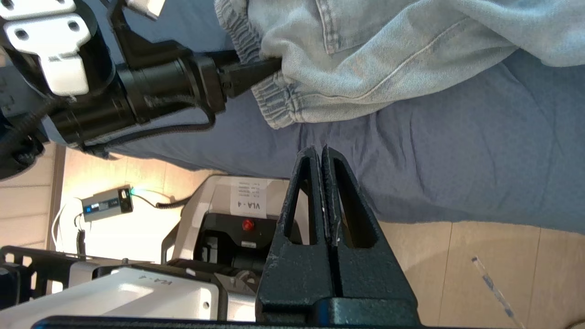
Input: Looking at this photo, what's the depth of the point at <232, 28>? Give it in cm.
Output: 29.1 cm
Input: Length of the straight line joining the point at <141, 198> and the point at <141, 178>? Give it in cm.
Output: 8.4 cm
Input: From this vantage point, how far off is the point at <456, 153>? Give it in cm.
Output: 31.0 cm
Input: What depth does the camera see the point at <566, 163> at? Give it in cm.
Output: 27.8 cm
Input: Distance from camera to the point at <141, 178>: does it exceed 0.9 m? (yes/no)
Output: Yes
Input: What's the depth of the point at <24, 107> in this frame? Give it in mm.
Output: 205 mm
